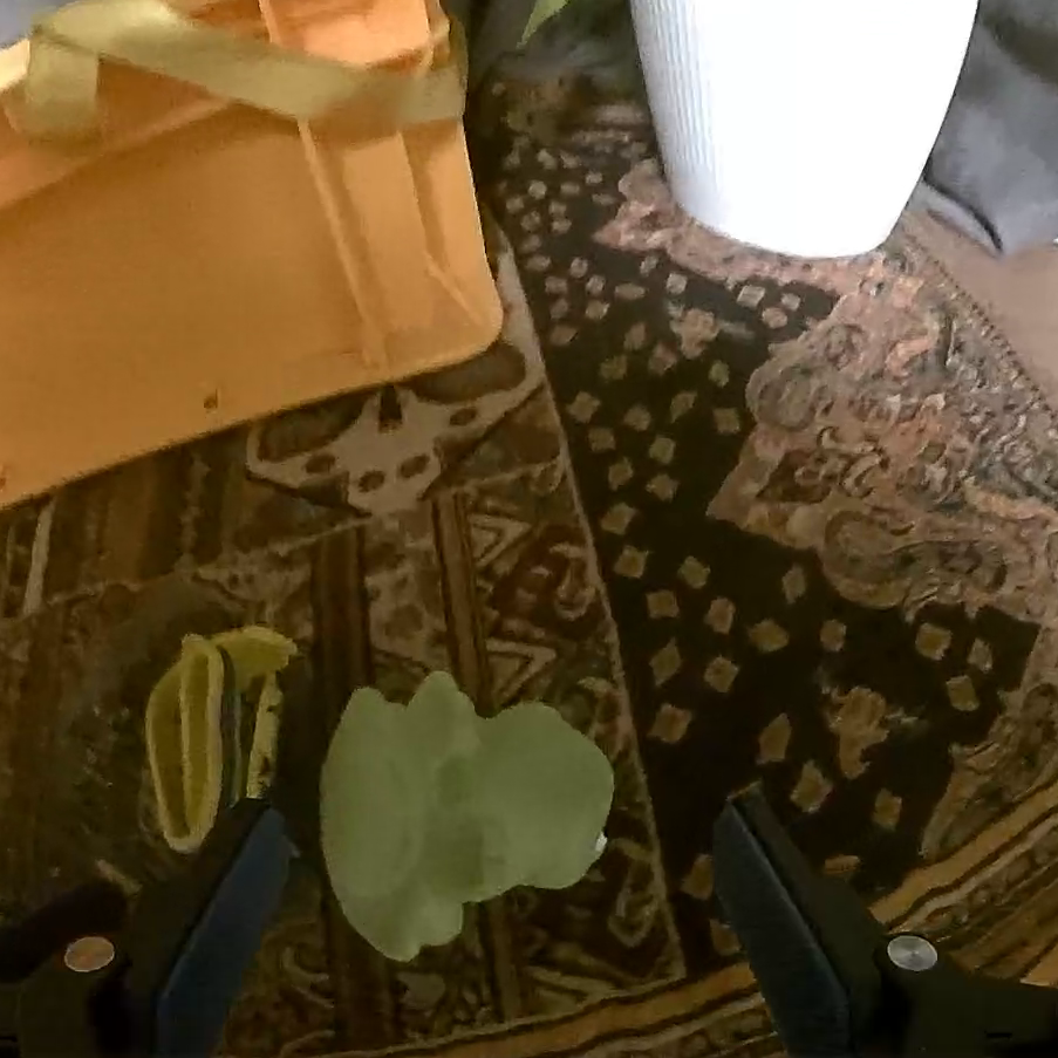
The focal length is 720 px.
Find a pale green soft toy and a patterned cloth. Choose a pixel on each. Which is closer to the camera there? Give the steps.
Pale green soft toy: pixel (451, 804), depth ≈ 12.6 cm
Patterned cloth: pixel (757, 513), depth ≈ 19.1 cm
Comparison: 12.6 < 19.1
Closer: pale green soft toy
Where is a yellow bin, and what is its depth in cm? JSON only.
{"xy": [15, 313], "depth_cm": 17.1}
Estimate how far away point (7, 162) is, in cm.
12.3
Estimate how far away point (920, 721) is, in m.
0.16
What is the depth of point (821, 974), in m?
0.07
